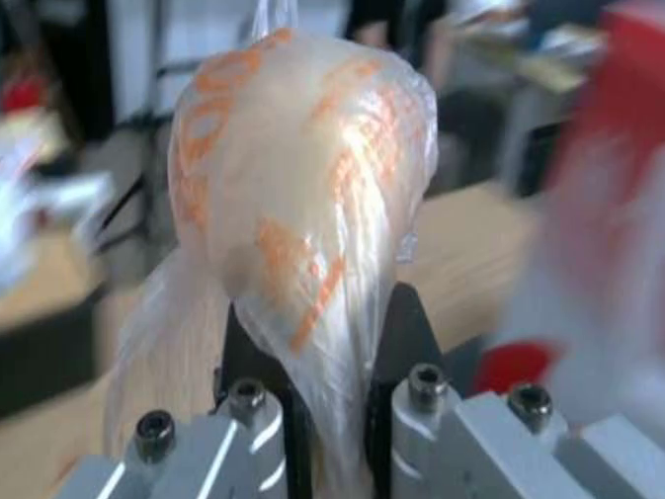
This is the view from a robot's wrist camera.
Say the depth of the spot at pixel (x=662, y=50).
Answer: 29.3cm from the camera.
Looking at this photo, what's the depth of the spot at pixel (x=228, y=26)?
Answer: Its depth is about 261.8cm.
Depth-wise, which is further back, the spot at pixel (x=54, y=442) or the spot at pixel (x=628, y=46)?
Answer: The spot at pixel (x=54, y=442) is farther.
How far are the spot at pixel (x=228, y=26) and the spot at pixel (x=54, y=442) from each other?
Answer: approx 247.1cm
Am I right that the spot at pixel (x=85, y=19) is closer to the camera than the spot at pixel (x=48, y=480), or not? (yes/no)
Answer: No
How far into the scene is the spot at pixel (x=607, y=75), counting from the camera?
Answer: The spot at pixel (x=607, y=75) sits about 31.6cm away.
